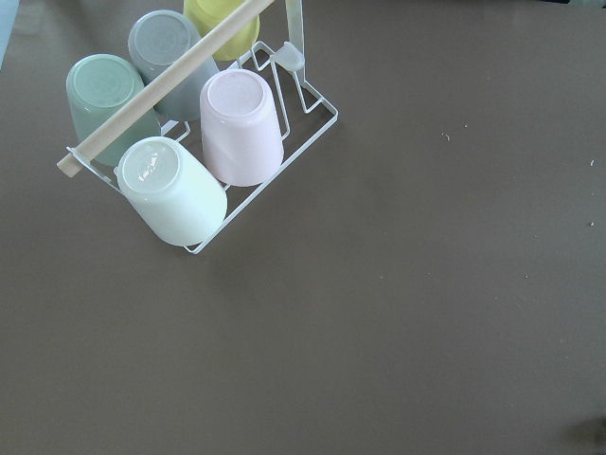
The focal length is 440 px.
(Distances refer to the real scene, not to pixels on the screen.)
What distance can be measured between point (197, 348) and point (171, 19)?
0.311 meters

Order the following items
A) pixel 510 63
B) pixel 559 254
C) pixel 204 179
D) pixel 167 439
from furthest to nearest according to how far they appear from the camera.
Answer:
pixel 510 63 > pixel 559 254 > pixel 167 439 > pixel 204 179

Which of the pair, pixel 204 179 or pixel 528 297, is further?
pixel 528 297

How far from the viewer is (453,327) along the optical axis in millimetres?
463

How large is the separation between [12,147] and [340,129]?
1.232 feet

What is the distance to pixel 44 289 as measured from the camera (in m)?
0.471

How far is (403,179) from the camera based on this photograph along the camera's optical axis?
1.621ft

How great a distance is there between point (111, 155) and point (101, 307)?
0.173 metres

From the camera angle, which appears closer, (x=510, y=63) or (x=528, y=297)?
(x=528, y=297)

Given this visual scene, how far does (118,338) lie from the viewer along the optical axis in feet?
1.513

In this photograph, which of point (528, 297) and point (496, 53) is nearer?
point (528, 297)

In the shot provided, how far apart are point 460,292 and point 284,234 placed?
0.198 metres

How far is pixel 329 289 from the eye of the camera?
1.545ft

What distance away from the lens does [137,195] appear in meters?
0.324

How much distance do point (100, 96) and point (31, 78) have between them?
25.3 cm

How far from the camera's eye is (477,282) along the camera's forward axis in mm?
472

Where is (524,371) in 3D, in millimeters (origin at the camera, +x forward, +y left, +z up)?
(454, -228, -146)

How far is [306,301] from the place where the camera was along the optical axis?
0.468m

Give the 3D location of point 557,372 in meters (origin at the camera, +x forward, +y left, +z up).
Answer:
(0.454, -0.262, -0.147)

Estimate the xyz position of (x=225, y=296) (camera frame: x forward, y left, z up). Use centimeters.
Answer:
(47.0, 8.3, -7.0)

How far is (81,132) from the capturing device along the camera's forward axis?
36.7 centimetres

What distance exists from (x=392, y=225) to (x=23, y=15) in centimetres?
51.1

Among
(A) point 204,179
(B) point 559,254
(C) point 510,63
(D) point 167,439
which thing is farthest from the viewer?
(C) point 510,63
